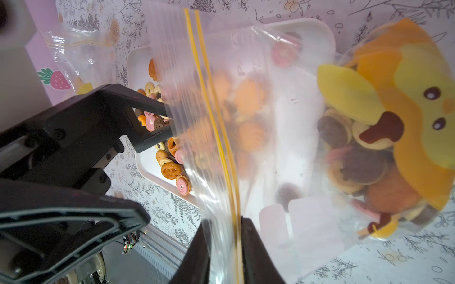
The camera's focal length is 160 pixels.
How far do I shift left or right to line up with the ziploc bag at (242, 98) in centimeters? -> 2.2 cm to the right
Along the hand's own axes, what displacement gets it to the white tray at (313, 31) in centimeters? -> 8.9 cm to the right; 10.7 cm up; 13.0 cm forward
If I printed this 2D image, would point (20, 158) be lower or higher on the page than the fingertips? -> higher
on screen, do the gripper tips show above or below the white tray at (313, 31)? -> below
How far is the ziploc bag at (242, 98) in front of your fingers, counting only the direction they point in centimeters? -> 15.2 cm
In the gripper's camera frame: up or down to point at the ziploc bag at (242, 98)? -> up
